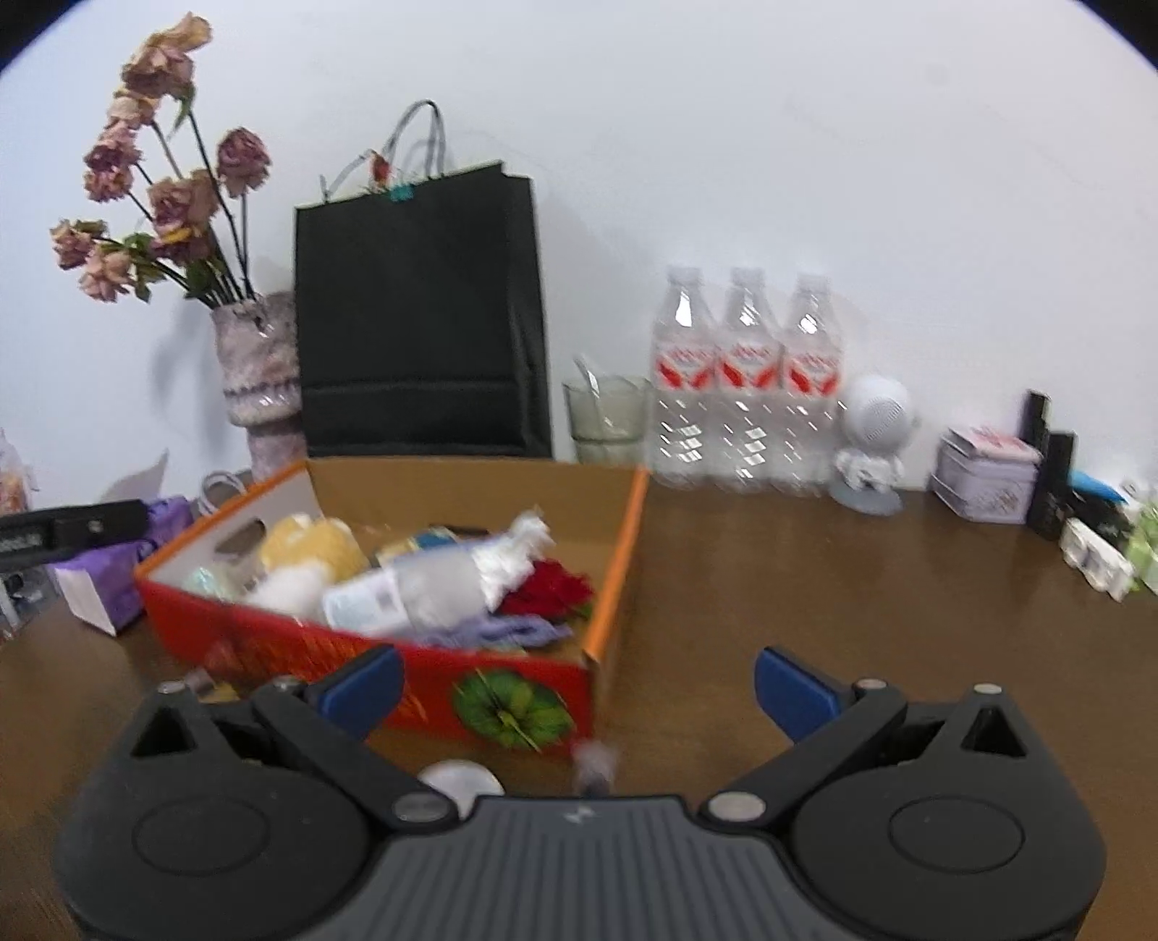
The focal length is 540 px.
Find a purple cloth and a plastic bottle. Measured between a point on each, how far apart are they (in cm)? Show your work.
Purple cloth: pixel (520, 628), depth ~ 29.9 cm
Plastic bottle: pixel (681, 338), depth ~ 48.5 cm
Gap in the image plane ~ 26.7 cm
Depth gap = 48.5 - 29.9 = 18.6 cm
Distance = sqrt(gap in the image plane**2 + depth gap**2) = sqrt(26.7**2 + 18.6**2) = 32.5 cm
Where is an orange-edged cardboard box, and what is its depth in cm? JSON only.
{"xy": [388, 498], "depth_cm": 47.5}
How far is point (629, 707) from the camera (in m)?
0.284
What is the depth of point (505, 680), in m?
0.225
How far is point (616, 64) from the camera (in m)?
0.408
